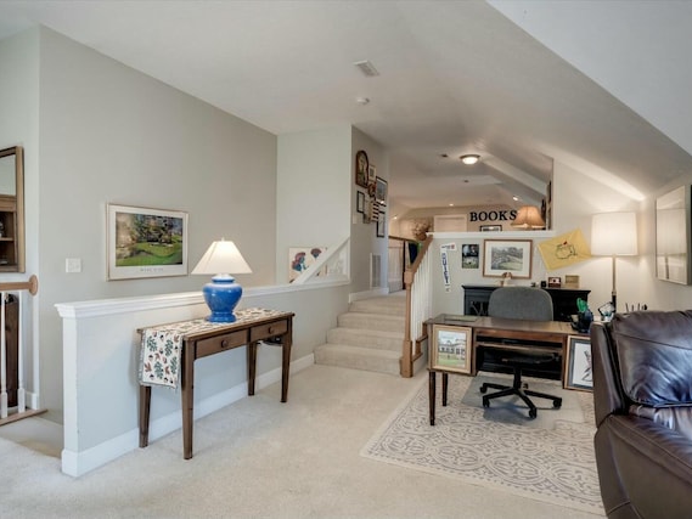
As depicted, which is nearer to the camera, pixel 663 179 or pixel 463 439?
pixel 463 439

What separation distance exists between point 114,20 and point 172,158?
1416 mm

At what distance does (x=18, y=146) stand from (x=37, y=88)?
19.8 inches

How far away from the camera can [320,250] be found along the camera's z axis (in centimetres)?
568

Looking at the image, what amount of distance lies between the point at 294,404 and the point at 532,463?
6.11ft

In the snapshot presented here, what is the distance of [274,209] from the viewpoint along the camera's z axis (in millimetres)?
5921

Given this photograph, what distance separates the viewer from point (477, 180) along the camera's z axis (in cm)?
920

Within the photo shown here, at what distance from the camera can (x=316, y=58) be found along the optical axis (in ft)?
12.1

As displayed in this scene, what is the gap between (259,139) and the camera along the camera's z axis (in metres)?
5.62

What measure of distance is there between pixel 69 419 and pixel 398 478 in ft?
6.34

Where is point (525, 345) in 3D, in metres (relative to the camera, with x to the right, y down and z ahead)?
(1.62, 0.78, 3.67)

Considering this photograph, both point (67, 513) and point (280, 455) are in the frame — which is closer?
point (67, 513)

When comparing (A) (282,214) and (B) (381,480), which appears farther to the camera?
(A) (282,214)

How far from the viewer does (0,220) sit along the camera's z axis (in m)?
3.48

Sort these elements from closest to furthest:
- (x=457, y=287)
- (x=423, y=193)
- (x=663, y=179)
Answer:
(x=663, y=179)
(x=457, y=287)
(x=423, y=193)

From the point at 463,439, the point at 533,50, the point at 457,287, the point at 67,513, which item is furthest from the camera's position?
the point at 457,287

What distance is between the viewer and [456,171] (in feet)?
27.8

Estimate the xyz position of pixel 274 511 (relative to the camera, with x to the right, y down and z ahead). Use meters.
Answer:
(-0.36, 1.25, 2.00)

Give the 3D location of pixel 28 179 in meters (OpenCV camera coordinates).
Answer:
(-2.58, -0.65, 3.22)

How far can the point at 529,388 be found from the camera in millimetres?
3932

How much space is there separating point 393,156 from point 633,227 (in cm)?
409

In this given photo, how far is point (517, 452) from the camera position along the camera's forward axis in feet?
8.65

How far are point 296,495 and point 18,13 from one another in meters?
3.98
